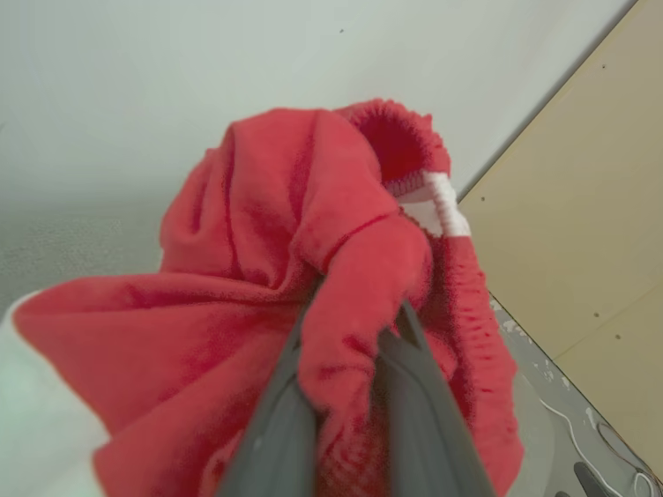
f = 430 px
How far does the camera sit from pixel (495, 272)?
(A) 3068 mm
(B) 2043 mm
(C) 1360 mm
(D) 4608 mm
C
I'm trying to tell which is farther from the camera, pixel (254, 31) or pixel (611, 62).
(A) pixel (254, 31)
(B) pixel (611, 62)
B
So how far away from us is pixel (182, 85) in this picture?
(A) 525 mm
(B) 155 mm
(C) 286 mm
A
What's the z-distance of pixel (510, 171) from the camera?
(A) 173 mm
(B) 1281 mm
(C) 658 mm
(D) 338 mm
B
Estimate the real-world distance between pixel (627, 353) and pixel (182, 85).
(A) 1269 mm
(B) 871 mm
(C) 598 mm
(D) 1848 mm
A
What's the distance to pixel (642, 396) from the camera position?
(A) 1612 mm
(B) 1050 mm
B
